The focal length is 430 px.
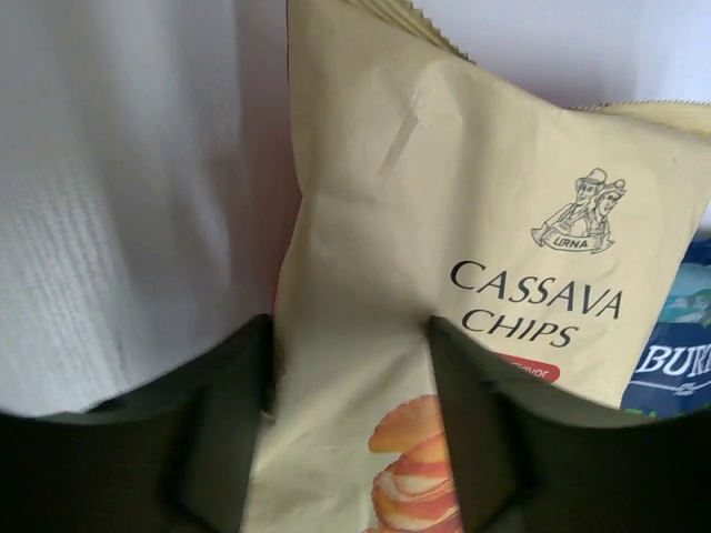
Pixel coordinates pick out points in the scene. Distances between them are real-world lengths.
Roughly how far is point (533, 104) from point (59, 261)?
146mm

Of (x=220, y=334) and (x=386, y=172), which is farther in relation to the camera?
(x=220, y=334)

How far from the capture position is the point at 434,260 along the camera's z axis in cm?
13.1

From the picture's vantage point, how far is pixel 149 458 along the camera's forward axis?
6.0cm

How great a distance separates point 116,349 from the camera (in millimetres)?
144

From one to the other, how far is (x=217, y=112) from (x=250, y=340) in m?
0.073

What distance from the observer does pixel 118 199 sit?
0.132 metres

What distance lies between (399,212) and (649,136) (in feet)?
0.285

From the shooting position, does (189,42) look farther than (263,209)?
No

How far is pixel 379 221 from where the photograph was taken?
0.121 metres

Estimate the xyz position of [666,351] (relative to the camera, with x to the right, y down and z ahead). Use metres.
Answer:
(0.161, 0.042, 0.223)

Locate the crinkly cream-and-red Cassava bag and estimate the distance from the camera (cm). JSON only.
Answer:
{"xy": [467, 278], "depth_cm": 13.5}

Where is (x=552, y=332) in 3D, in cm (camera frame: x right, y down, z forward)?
(6.9, 2.2, 15.2)

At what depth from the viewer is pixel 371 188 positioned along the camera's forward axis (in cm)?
11.6

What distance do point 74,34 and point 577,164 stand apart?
14.7 centimetres

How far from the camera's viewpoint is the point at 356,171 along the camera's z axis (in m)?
0.113

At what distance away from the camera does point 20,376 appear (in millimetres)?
135
